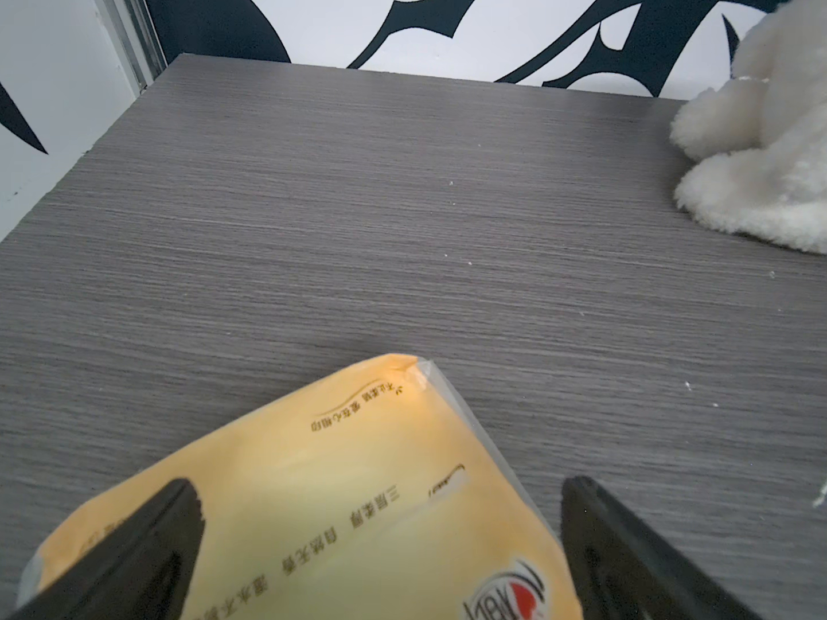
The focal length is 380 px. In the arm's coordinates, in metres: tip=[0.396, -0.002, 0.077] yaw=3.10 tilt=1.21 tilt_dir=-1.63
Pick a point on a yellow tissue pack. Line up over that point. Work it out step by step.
Yellow tissue pack: at (375, 527)
Spot straight below the gripper: (370, 519)
Offset right in the picture ≈ 0.001 m
Offset up in the picture ≈ -0.002 m
Picture right, in the arm's axes = (cos(yaw), sin(yaw)) = (cos(3.10), sin(3.10)) = (-0.999, 0.042)
Picture up, in the arm's axes = (-sin(yaw), cos(yaw)) = (-0.042, -0.999)
Move = offset right × picture right + offset up × picture up = 0.001 × (-0.999, 0.042) + (-0.002) × (-0.042, -0.999) = (-0.001, 0.002) m
New position = tip + move = (0.396, -0.002) + (-0.001, 0.002) = (0.395, 0.000) m
Distance to move = √((-0.001)² + 0.002²) = 0.002 m
Lined up already (within 0.02 m)? 0.002 < 0.02, so yes
